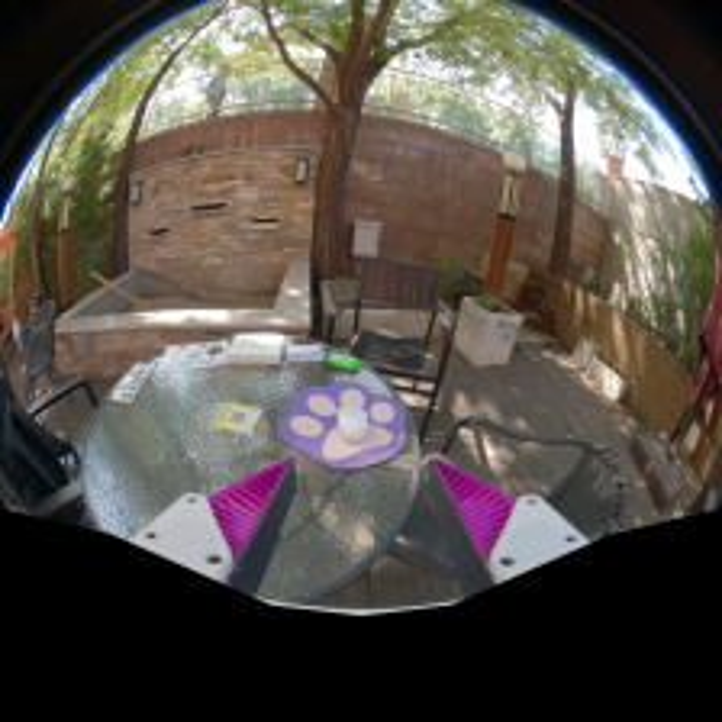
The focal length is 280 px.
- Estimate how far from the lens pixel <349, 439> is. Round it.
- 53 centimetres
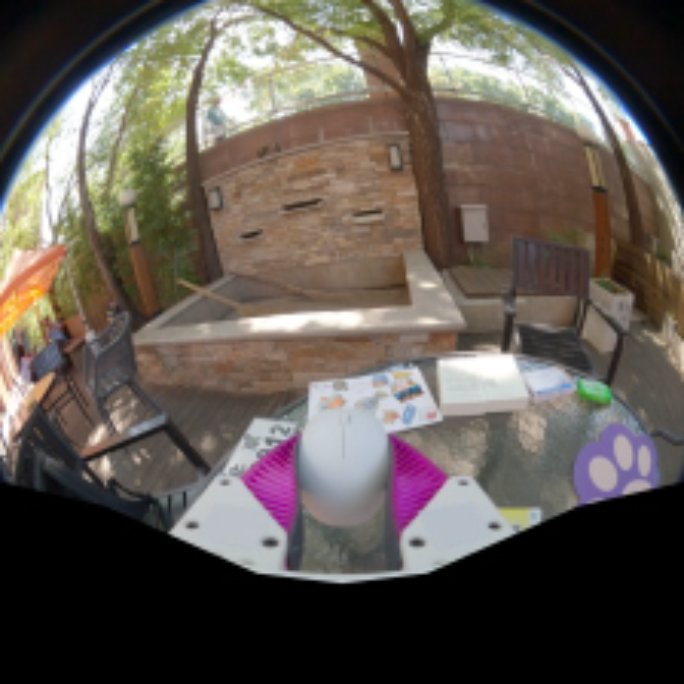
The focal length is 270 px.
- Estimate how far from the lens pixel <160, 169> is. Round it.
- 214 centimetres
